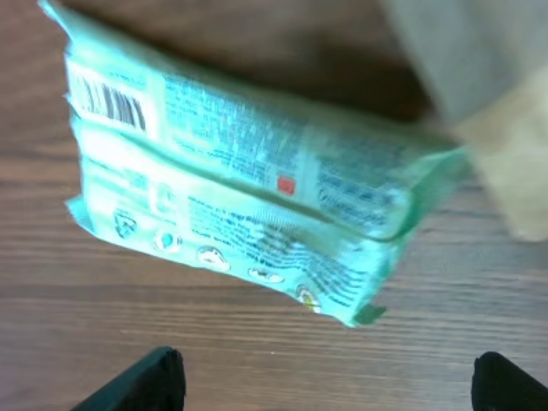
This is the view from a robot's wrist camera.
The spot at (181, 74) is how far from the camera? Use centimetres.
12.8

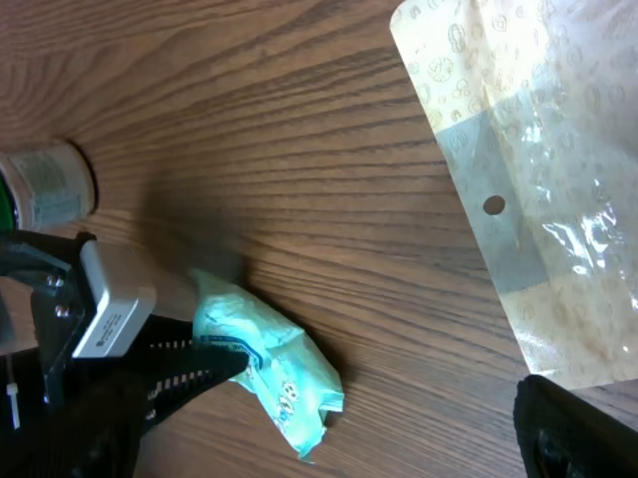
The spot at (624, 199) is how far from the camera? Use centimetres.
13.4

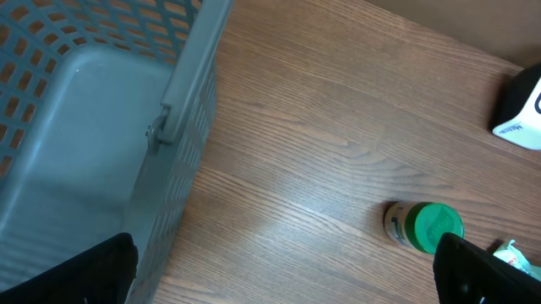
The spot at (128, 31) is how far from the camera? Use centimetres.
35.1

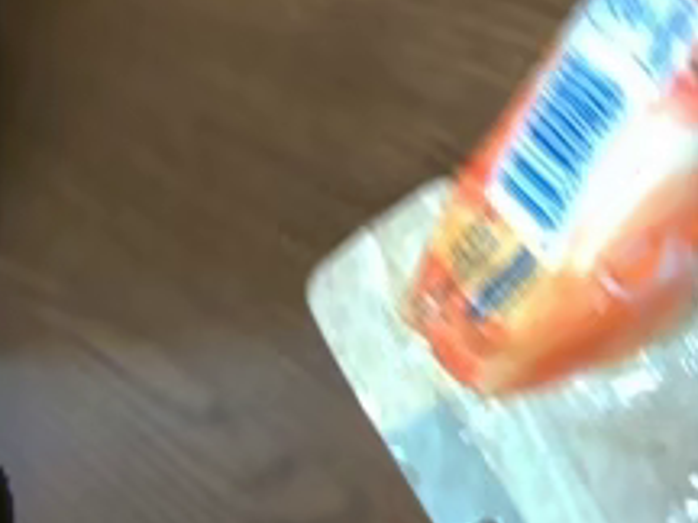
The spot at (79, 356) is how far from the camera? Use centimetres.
42.5

